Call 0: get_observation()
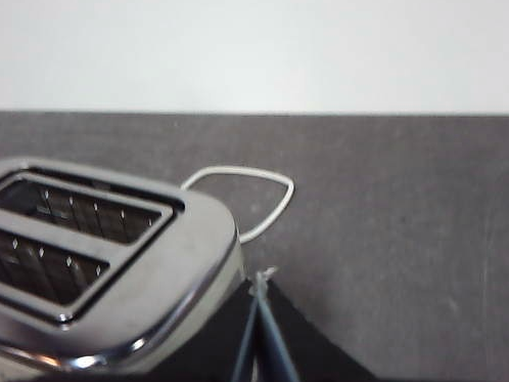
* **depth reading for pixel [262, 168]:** 683 mm.
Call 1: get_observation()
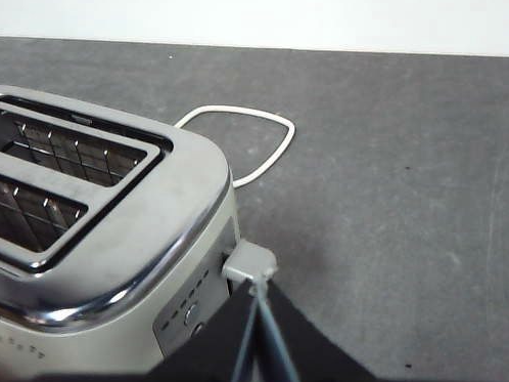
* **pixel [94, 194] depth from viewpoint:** 260 mm.
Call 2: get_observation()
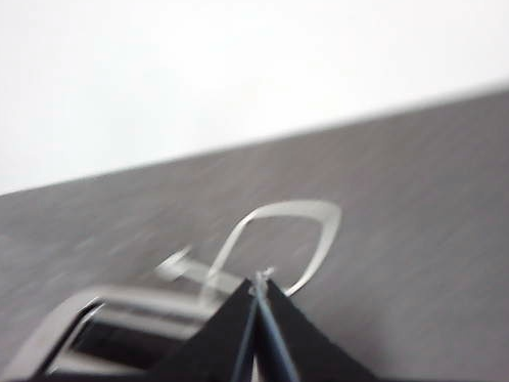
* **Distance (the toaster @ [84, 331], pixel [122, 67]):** 532 mm.
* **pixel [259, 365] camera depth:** 118 mm.
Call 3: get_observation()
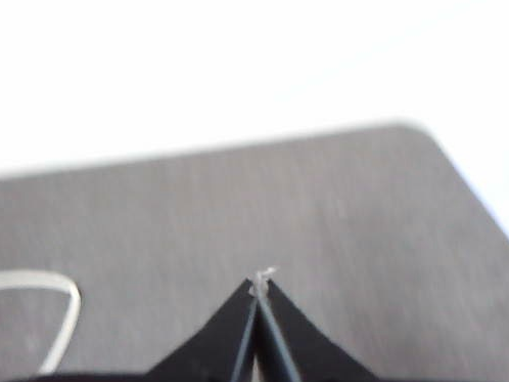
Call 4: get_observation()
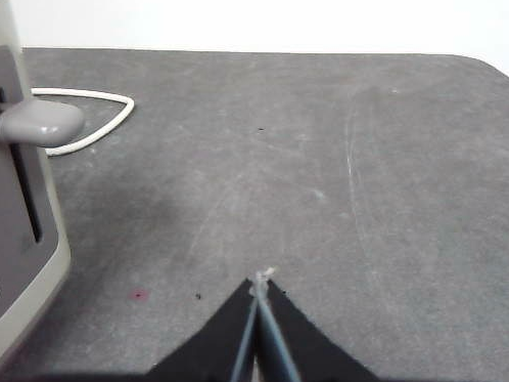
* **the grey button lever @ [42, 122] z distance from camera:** 201 mm.
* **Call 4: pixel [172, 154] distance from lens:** 445 mm.
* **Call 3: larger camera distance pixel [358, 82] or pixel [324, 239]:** Pixel [358, 82].
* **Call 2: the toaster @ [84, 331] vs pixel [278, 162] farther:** Pixel [278, 162].
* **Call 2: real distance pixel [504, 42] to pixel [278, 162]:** 388 mm.
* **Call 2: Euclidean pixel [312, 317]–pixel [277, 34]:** 437 mm.
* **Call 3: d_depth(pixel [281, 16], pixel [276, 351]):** 500 mm.
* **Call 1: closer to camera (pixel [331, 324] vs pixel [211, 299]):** Pixel [211, 299].
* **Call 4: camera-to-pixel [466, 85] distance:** 627 mm.
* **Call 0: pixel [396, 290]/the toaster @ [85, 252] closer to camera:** The toaster @ [85, 252].
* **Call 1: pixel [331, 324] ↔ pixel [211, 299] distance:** 150 mm.
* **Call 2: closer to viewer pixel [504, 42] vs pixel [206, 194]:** Pixel [504, 42].
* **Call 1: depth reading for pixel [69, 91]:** 713 mm.
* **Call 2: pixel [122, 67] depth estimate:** 818 mm.
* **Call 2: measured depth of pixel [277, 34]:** 727 mm.
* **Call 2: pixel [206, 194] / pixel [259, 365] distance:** 697 mm.
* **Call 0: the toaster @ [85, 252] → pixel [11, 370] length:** 75 mm.
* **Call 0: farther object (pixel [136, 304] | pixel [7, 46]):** Pixel [7, 46].
